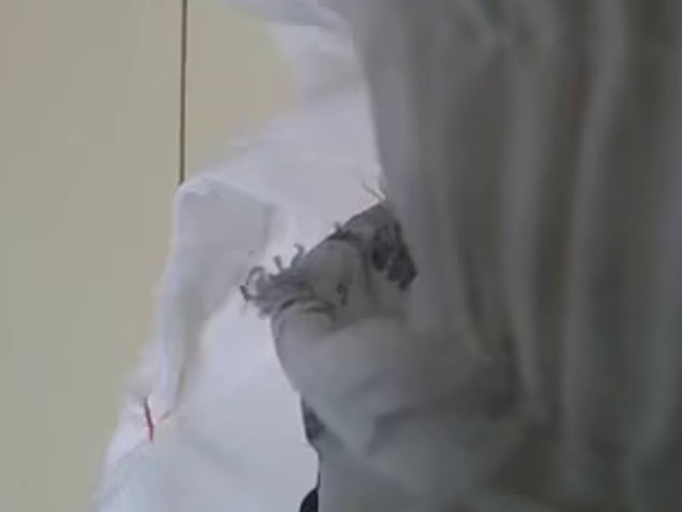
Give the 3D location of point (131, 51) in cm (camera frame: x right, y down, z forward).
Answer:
(-6.6, -6.6, 28.1)

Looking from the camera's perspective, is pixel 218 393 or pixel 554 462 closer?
pixel 554 462

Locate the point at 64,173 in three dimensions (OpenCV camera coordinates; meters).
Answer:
(-0.090, -0.028, 0.294)

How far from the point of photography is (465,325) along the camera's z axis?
8.4 centimetres

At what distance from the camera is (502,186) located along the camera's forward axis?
8.2 centimetres

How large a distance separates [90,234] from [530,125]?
0.723 feet

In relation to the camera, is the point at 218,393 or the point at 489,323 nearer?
the point at 489,323

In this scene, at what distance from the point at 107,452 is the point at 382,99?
19.5 cm

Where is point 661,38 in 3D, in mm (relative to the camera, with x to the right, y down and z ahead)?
(30, -21, 77)

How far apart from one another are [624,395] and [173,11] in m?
0.228

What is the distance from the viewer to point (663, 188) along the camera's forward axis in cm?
7.7

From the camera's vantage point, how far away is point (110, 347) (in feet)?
0.865

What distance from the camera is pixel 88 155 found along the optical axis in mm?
287

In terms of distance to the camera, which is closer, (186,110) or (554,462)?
(554,462)

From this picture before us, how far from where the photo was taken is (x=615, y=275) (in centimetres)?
7.7

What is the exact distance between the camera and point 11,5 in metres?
0.331

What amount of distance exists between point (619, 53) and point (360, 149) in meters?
0.122

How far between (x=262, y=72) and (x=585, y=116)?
171 millimetres

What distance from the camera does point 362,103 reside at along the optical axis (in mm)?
204

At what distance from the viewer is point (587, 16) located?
0.261 feet

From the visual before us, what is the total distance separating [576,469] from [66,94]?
0.263 meters
